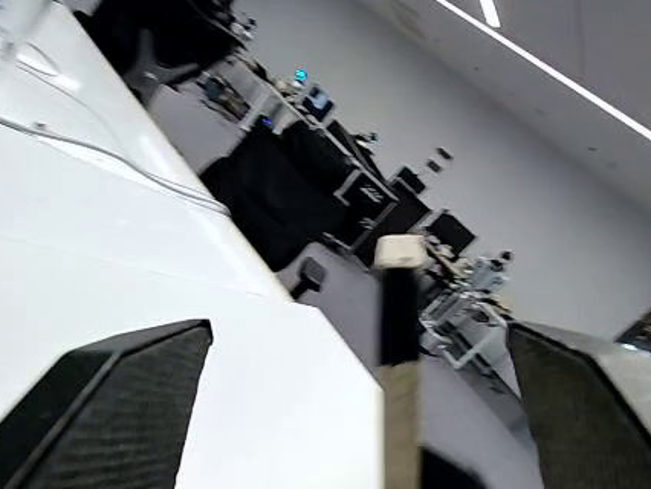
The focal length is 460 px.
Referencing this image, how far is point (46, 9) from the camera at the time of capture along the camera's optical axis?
571mm

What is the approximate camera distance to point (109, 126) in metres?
0.80

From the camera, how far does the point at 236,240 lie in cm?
78.9

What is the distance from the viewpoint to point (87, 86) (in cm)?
88.1

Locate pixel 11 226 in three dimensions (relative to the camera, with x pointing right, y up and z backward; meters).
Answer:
(-0.267, 0.013, -0.418)

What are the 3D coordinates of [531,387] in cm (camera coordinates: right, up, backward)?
(3.9, -2.7, -8.3)

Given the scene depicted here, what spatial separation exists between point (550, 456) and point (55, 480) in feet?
0.24

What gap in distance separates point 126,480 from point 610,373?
0.228 feet

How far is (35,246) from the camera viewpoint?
0.42 m

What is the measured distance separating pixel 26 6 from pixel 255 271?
40.6 centimetres

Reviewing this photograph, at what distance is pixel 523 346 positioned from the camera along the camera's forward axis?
3.40 inches

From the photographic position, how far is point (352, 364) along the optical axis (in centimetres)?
69.8

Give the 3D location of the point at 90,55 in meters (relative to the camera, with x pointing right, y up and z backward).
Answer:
(-0.493, 0.392, -1.071)

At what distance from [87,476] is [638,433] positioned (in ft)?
0.22

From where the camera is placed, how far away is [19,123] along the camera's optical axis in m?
0.58

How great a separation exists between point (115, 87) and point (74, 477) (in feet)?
3.52

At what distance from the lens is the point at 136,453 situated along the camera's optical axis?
0.07 metres
